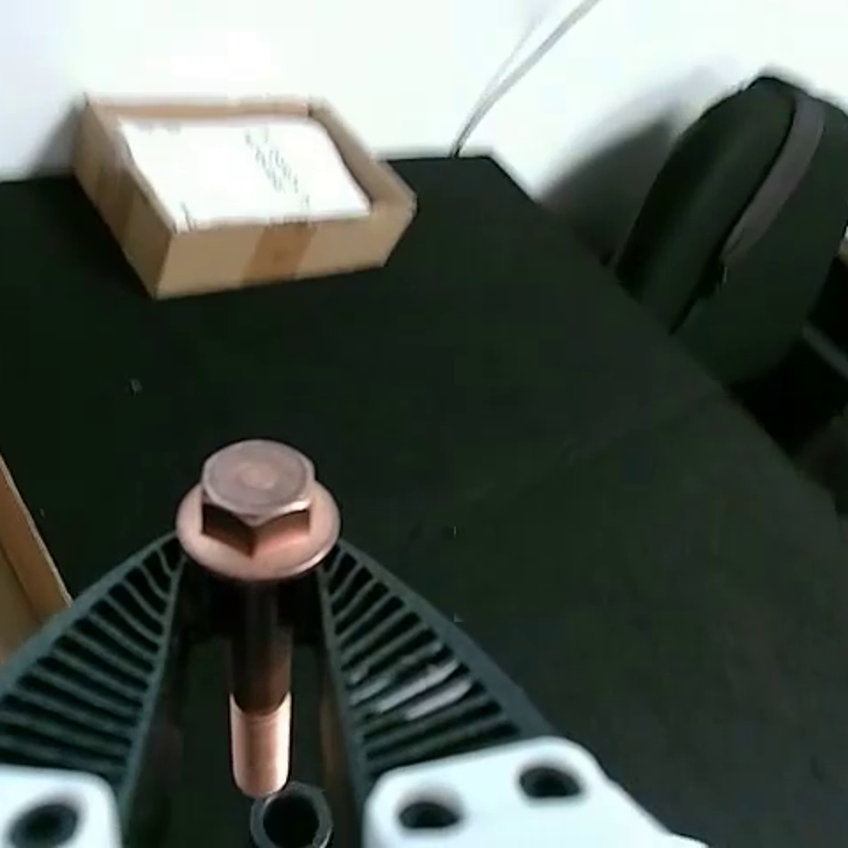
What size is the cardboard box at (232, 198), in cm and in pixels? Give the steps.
True size ~ 19.6 cm
Opposite edges: (88, 197), (413, 200)
Size in the image = sqrt((413 - 88)**2 + (200 - 197)**2) = 325 px
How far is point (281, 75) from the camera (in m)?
0.50
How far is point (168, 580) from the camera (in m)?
0.11
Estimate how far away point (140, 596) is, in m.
0.10
